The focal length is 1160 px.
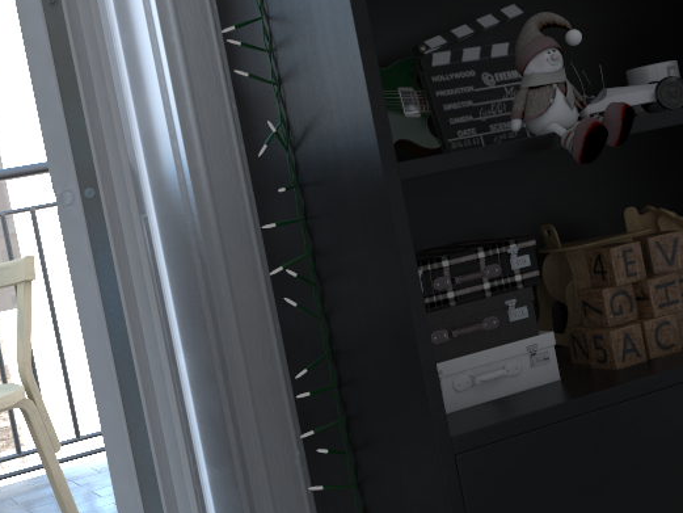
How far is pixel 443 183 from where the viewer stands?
1.69 m

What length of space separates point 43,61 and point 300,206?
1.46ft

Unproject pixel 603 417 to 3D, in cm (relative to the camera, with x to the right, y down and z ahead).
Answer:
(30, 19, 138)

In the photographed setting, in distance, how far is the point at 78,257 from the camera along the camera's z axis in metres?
1.09

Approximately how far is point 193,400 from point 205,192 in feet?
1.05

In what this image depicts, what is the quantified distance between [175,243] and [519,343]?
491 millimetres

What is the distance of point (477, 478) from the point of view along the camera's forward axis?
4.25ft

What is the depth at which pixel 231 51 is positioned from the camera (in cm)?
153

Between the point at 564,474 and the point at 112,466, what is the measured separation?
21.1 inches

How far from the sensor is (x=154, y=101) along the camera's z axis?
62.0 inches

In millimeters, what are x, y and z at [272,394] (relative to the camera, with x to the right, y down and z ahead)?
(-95, 187, 1581)

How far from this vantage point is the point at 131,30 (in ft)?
5.24

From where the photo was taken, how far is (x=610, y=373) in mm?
1474

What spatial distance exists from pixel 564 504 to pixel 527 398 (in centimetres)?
13

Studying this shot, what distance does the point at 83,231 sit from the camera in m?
1.09

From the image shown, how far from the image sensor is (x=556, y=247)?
1.66 m

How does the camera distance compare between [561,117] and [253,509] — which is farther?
[253,509]

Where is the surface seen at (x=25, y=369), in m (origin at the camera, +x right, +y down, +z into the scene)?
(-0.71, 0.25, 2.57)

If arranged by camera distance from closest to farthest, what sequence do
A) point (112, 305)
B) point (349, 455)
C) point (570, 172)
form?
point (112, 305) → point (349, 455) → point (570, 172)

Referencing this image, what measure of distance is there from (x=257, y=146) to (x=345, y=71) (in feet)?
0.87

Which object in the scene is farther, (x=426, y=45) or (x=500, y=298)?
(x=426, y=45)

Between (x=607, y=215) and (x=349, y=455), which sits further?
(x=607, y=215)

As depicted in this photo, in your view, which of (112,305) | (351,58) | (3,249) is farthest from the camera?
(3,249)
